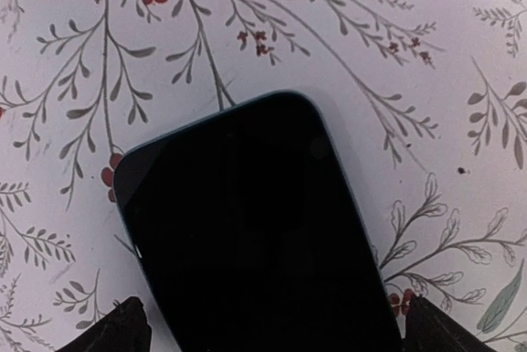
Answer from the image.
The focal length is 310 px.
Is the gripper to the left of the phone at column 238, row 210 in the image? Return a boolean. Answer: false
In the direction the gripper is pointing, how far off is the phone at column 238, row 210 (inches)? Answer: 0.8 inches
